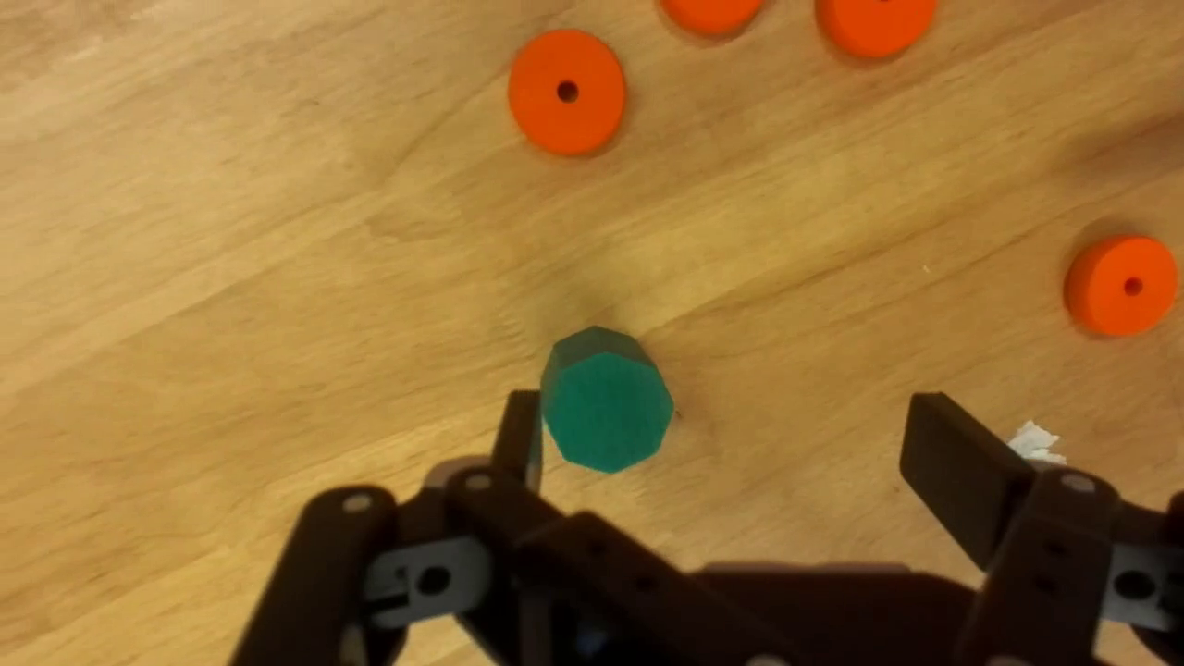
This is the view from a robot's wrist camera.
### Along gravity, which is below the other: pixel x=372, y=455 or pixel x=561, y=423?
Pixel x=372, y=455

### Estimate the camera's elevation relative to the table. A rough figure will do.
23 centimetres

